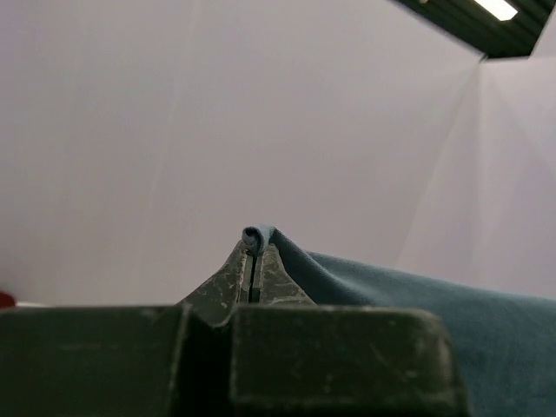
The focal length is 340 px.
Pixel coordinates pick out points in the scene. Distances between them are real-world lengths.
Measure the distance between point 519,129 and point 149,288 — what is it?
1029 mm

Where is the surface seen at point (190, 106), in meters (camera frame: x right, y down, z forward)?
(-0.177, -0.231, 0.747)

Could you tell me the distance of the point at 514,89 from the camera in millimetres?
897

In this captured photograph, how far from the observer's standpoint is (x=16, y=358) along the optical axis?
32 mm

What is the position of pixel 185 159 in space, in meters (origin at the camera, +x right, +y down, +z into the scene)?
(-0.197, -0.120, 0.781)

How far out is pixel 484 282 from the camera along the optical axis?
89.0 cm

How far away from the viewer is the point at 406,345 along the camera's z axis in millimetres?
32

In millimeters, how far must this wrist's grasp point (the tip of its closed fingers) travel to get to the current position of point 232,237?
758

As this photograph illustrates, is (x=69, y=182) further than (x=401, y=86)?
No

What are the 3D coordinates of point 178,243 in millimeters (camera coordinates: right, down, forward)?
(-230, 79, 846)

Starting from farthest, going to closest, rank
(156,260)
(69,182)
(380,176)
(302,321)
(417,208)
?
(417,208) → (380,176) → (156,260) → (69,182) → (302,321)

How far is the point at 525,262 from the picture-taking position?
812 millimetres

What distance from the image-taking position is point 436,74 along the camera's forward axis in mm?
972

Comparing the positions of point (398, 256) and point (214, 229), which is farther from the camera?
point (398, 256)

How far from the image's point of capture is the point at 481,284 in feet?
2.940

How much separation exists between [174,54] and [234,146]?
23.4 cm

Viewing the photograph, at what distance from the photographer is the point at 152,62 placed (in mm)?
687

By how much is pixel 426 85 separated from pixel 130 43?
2.575 ft

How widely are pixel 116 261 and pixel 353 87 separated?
73.0cm

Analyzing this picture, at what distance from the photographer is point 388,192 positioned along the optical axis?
105.6 centimetres

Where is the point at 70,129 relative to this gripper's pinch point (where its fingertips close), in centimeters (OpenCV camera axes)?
(-39.1, -18.0, 51.9)

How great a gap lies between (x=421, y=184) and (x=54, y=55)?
1.027 m

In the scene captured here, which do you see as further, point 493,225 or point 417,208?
point 417,208

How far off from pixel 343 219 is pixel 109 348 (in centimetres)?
101.7

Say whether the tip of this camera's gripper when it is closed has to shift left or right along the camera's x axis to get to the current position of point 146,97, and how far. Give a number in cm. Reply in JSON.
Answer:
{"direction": "left", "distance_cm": 25.5}

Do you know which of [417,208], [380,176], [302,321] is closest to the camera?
[302,321]

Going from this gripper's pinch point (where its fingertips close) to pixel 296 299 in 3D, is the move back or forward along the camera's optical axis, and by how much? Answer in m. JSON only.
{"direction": "back", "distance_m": 0.065}
